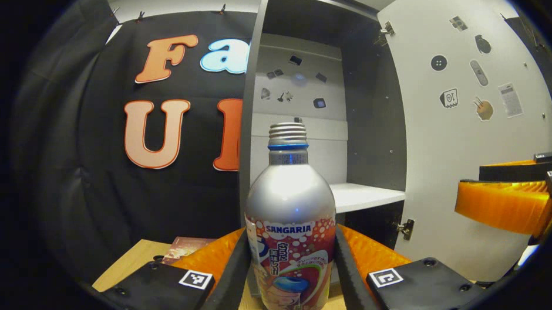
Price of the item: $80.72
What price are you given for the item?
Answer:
The price given for the item is $80.72.
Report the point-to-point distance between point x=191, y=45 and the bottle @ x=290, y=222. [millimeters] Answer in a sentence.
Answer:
A straight line from point x=191, y=45 to the bottle @ x=290, y=222 would be 957 mm long.
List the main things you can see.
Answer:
I can see a silver bottle with a colourful label, an open cabinet with small stickers, large letters on a black backdrop, and gripper fingers with square markers.
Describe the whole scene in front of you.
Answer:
A silver metal bottle with a red, patterned label stands upright between the gripper's fingers. Behind it is an open cabinet with a white door and small stickers inside. To the left, large orange and light blue letters hang on a black backdrop.
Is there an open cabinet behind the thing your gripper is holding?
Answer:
Yes, there is an open cabinet behind it.
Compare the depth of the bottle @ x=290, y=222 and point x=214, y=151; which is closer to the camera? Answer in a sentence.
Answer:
Between the bottle @ x=290, y=222 and point x=214, y=151, the lens is nearest to the bottle @ x=290, y=222.
